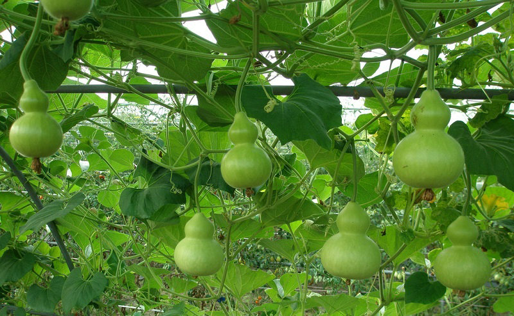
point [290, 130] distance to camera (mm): 1135
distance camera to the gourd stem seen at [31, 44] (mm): 927
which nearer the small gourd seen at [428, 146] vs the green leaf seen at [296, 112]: small gourd
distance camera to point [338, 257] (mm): 1124
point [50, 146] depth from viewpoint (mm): 947
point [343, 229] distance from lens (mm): 1181
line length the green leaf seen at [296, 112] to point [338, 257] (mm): 271
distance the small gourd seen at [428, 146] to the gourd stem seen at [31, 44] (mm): 593
